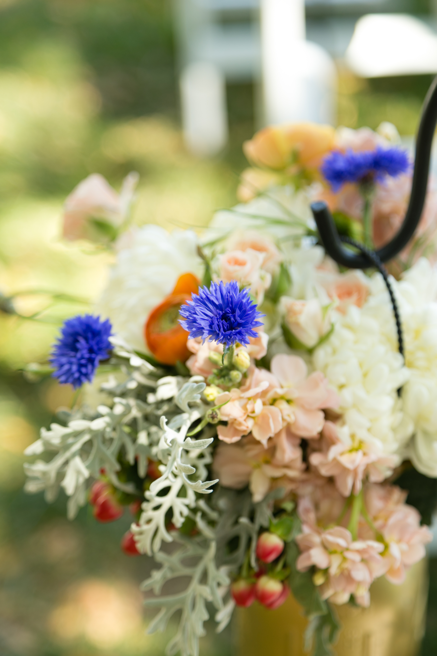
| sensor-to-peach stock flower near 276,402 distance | 0.497 metres |
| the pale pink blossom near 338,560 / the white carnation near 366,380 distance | 0.095 metres |
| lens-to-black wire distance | 0.517 metres |
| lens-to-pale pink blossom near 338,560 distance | 0.494 metres |
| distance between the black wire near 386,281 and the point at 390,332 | 0.029 metres |
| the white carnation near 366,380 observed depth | 0.508 metres |
